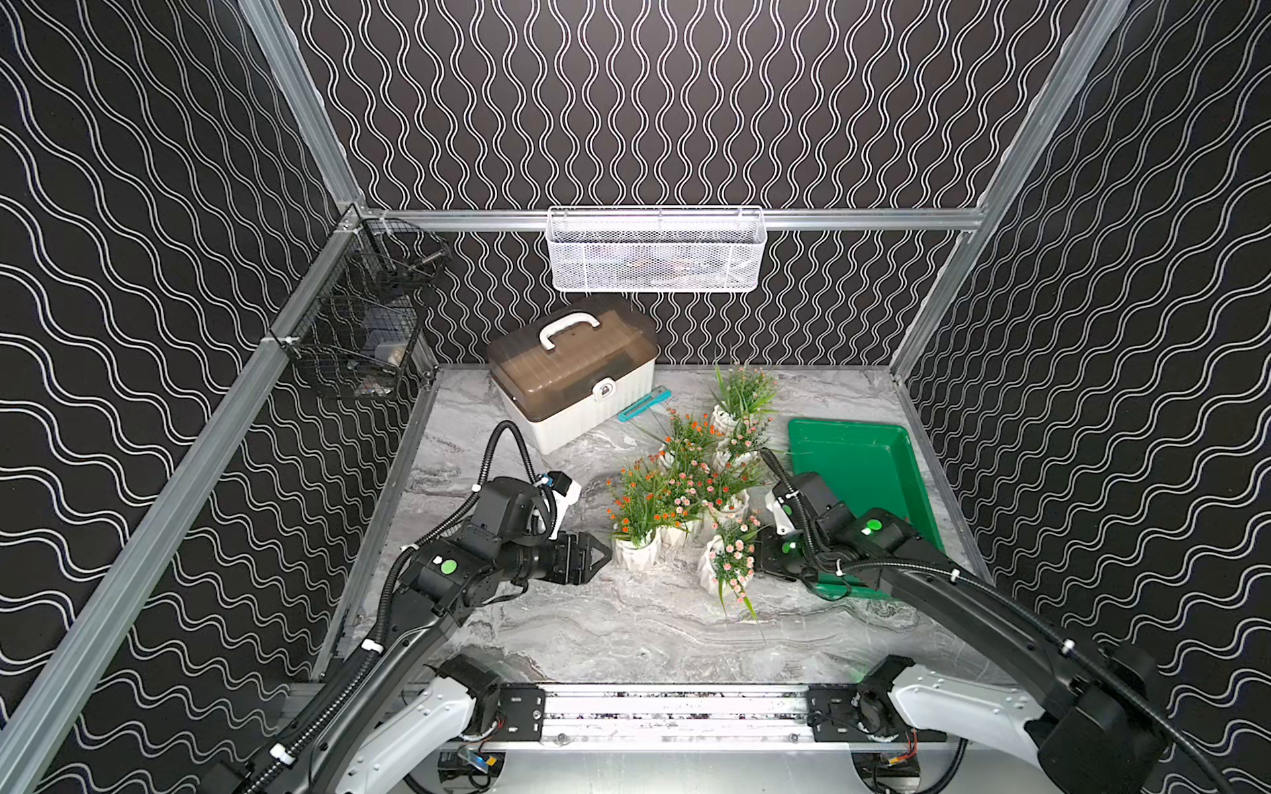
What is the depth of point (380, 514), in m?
1.03
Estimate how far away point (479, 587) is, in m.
0.52
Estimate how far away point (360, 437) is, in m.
0.97
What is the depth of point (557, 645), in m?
0.83
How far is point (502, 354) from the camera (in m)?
0.96
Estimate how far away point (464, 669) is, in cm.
67.4
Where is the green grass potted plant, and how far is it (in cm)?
(745, 390), 102.0 cm
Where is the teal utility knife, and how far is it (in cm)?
(659, 396), 115.6 cm
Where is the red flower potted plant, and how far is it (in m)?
(692, 436), 0.915 m
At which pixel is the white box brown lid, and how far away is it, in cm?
(556, 376), 92.2 cm
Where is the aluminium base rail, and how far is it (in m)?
(509, 714), 0.757 m
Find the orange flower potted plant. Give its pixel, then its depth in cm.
(638, 513), 80.5 cm
